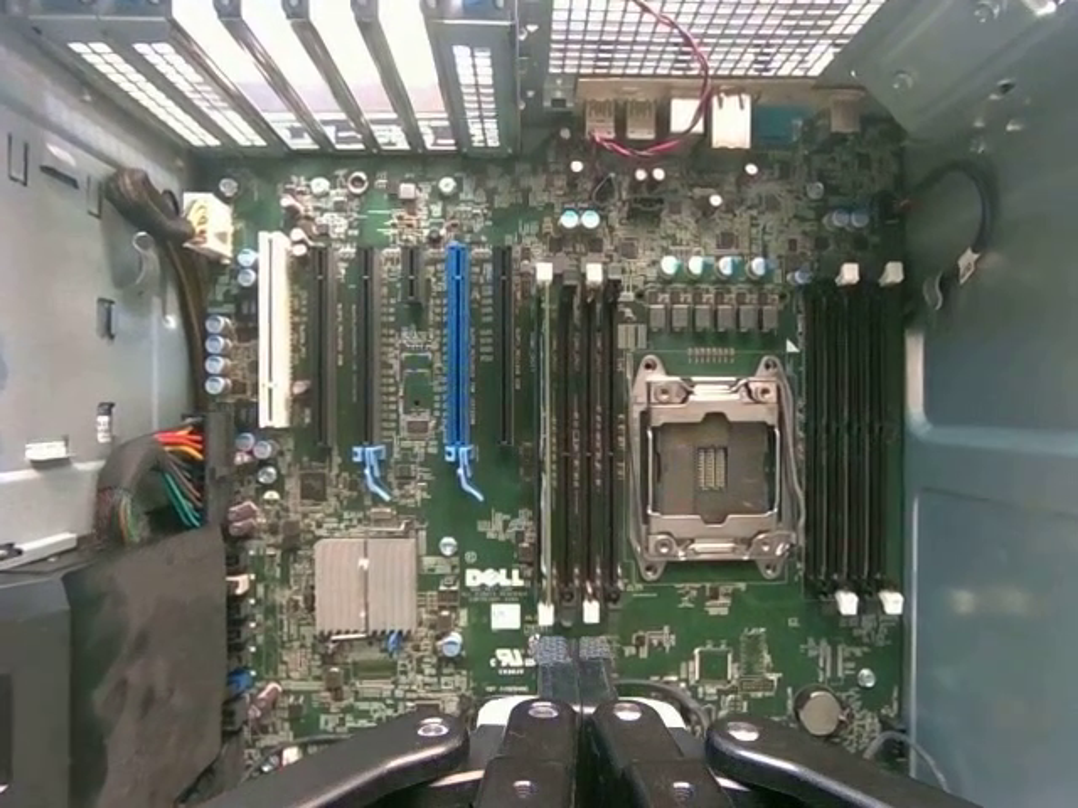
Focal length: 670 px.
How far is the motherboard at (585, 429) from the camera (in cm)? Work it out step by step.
Physical span: about 31.0 cm
Endpoints: (237, 431), (899, 428)
Span in pixels = sqrt((899 - 237)^2 + (431 - 428)^2) = 662 px
Depth = focal length * physical span / span in pixels = 670 * 31.0 / 662 = 31.4 cm
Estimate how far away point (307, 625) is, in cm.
30.7
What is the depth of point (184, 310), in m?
0.30
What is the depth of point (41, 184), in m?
0.21
